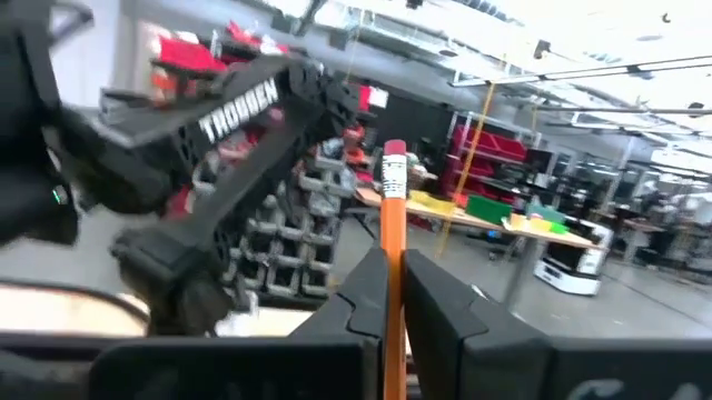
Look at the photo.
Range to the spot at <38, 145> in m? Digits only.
0.21
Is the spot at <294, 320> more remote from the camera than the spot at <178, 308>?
Yes
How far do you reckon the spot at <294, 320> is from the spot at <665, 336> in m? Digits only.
4.03
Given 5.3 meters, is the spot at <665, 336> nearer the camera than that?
Yes
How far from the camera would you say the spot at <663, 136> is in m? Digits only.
4.74
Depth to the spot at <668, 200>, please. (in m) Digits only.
4.64
